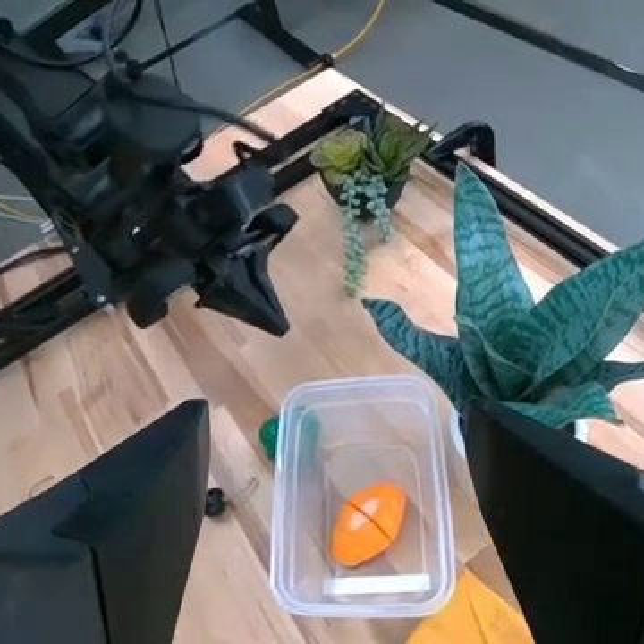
### Tell me how the hand must move, in its own frame, to be at the yellow cloth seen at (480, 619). (Unit: metres) Use signs: + is left and down and forward.
(-0.123, 0.283, 0.212)

